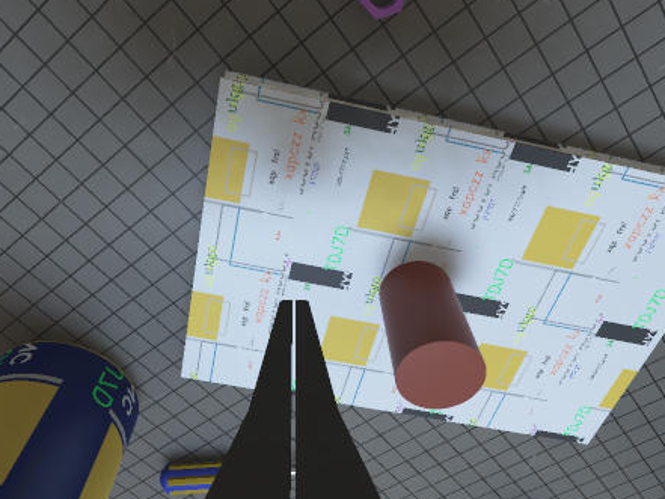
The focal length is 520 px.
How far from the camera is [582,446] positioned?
26.1cm

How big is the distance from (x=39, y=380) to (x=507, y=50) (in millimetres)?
204

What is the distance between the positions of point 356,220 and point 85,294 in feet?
0.379

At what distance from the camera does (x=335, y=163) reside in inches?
6.78

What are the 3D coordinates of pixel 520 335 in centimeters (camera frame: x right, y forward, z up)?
(7.4, 21.0, -3.4)

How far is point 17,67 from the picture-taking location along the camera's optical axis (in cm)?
16.5

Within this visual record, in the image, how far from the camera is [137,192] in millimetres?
188

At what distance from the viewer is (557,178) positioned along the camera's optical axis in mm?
178

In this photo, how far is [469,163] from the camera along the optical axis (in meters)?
0.174

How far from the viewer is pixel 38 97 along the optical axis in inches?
6.67

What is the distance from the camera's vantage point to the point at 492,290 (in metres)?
0.199

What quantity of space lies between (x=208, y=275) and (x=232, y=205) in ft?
0.099

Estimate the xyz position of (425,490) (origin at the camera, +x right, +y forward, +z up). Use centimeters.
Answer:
(4.8, 27.5, -12.4)
